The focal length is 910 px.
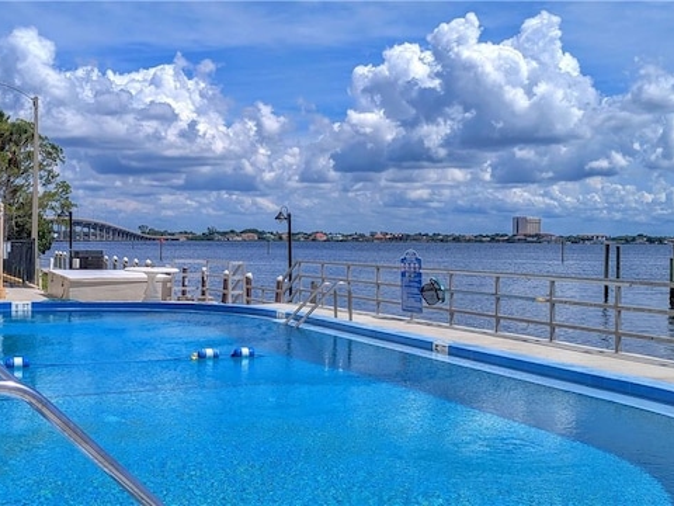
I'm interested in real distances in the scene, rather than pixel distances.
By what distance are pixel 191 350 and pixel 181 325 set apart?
3.55 metres

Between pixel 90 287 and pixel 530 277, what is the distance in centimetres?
1153

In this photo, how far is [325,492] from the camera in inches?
265

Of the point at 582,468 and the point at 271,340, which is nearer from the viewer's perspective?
the point at 582,468

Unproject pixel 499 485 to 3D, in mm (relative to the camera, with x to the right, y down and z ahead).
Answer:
(1217, 1744, 6861)

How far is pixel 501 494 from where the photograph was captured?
6646 millimetres

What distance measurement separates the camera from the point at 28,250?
87.4 ft

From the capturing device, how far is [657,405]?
29.2 feet

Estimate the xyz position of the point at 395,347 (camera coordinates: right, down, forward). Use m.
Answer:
(0.85, 1.39, 13.37)

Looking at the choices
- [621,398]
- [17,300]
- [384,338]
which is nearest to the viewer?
[621,398]

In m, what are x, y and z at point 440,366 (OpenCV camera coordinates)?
(1.34, 1.47, 11.88)

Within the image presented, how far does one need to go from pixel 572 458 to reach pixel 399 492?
1719mm

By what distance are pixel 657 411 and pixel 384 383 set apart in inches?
133

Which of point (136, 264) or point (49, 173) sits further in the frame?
point (49, 173)

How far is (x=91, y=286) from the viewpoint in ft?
68.7

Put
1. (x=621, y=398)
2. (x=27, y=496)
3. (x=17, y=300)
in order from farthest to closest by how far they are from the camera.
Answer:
(x=17, y=300) → (x=621, y=398) → (x=27, y=496)

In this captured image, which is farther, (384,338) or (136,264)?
(136,264)

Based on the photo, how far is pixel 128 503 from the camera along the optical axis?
6.38 meters

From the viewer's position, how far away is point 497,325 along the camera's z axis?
45.4 ft

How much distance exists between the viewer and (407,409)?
375 inches

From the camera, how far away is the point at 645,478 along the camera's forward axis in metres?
6.99

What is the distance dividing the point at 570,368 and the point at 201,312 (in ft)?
34.4
